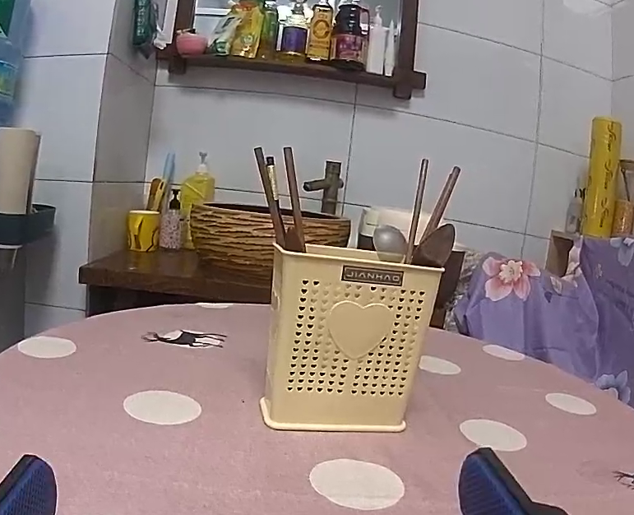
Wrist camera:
the depth at the spot at x=631, y=165 in m? Tell me briefly.
I'd say 1.27 m.
Estimate the camera's range to the spot at x=324, y=209. Give it in m. Tell me briefly.
The camera is 1.40 m from the spot at x=324, y=209.
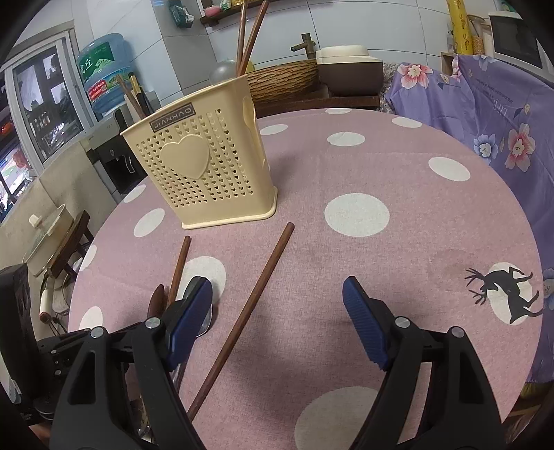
the depth at the spot at x=250, y=285 in m? Tell me briefly.
I'd say 0.19 m.
Estimate the camera's range to the spot at x=245, y=314. Give it in m. Tell me briefly.
The camera is 0.16 m from the spot at x=245, y=314.
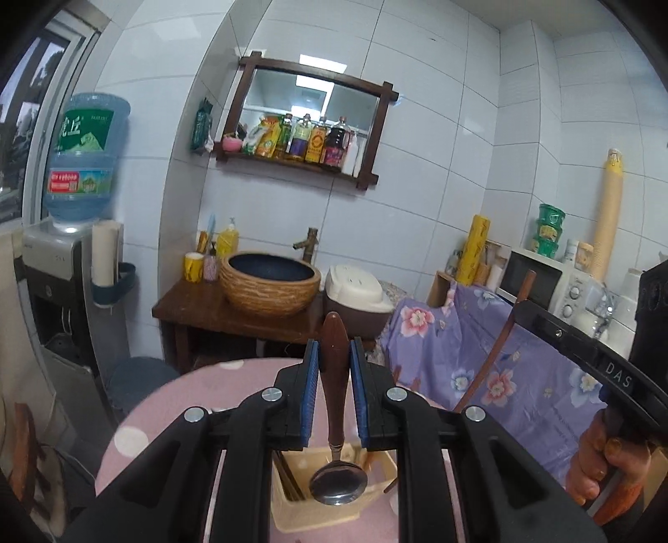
the depth at the spot at x=513, y=135 in m? Tell me briefly.
I'd say 1.02 m.
Estimate the camera's range to the spot at x=367, y=144. Give it in m. Tell me briefly.
The camera is 1.07 m from the spot at x=367, y=144.
